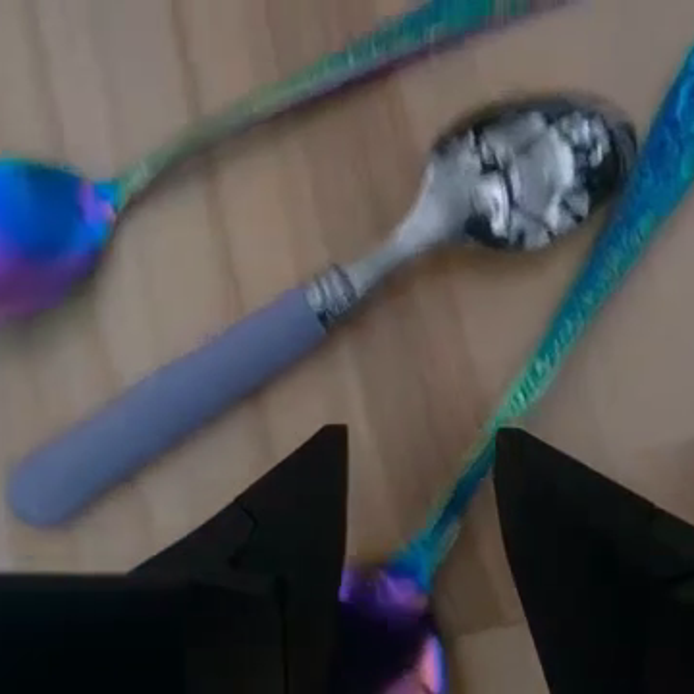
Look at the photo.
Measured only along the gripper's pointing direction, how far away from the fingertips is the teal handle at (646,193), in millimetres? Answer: 41 mm
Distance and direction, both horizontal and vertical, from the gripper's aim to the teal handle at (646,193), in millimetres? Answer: right by 48 mm; up by 42 mm
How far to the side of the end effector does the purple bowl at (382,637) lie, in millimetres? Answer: left by 9 mm
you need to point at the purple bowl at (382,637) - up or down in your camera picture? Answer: down
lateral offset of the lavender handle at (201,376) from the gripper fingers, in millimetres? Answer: left by 48 mm
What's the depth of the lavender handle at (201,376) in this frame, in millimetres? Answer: 137 mm
